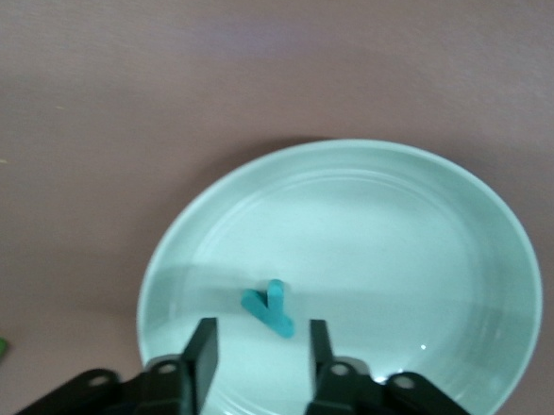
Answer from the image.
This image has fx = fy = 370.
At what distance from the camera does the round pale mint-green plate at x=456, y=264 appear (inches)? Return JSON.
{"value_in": 7.3}
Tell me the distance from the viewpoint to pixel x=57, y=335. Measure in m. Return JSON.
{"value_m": 0.208}
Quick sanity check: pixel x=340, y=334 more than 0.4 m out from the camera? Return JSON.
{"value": false}
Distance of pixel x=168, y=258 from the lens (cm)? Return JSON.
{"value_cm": 17.0}
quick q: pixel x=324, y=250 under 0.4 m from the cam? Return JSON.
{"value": true}
